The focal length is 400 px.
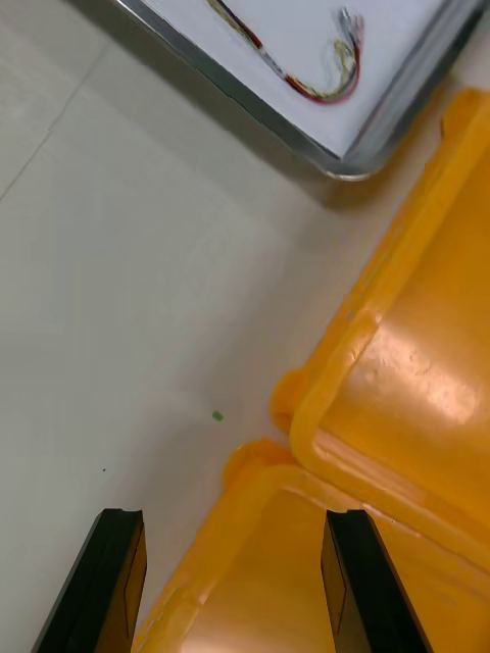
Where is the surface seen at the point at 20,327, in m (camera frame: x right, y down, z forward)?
(-0.137, 0.001, 0.254)

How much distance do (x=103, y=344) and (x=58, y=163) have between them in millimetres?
118

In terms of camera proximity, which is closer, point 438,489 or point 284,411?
point 284,411

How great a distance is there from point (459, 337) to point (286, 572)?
0.23 m

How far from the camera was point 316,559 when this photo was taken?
0.999 ft

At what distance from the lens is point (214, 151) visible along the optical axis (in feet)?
0.89

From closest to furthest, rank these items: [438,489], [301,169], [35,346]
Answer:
[35,346] → [301,169] → [438,489]

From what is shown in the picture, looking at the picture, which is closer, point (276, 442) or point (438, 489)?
point (276, 442)

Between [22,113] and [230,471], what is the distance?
27.0cm

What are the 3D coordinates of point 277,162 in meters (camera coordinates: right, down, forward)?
(0.028, -0.113, 0.279)

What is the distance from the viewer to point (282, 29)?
27.3 cm

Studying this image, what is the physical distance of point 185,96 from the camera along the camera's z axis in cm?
26.4

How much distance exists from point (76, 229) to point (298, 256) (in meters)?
0.15

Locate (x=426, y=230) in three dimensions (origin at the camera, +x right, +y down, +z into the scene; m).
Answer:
(0.109, -0.055, 0.231)

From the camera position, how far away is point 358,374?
0.987 feet

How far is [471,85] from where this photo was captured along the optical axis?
0.30 m

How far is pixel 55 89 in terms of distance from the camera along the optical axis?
24.9 centimetres

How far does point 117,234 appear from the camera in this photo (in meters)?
0.26

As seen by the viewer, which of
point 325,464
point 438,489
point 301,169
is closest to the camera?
point 325,464

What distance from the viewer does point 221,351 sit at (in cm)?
27.9

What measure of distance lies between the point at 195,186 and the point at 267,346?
12.0 cm

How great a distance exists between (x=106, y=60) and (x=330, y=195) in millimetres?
171

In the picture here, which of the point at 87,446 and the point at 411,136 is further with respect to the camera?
the point at 411,136
